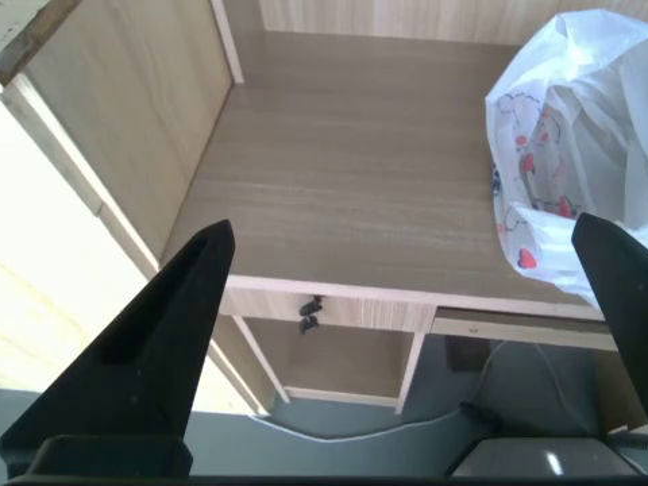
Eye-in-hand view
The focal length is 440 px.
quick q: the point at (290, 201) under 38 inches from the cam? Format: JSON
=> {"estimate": true}
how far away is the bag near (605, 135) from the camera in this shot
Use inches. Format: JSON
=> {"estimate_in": 21.4}
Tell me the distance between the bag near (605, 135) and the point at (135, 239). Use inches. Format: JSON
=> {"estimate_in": 22.3}
